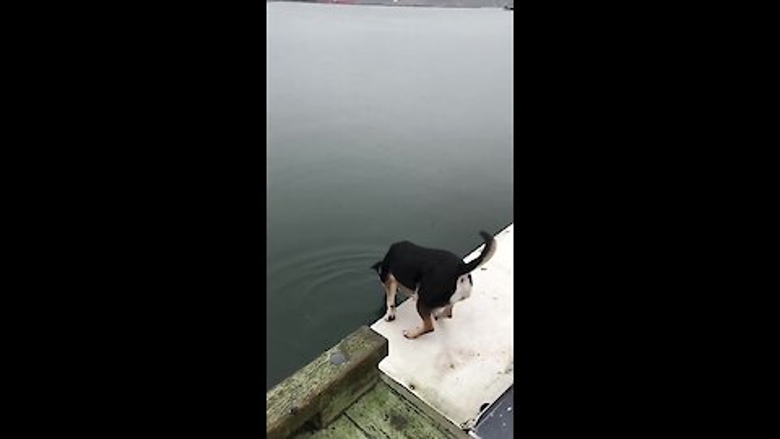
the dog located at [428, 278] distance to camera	11.6 ft
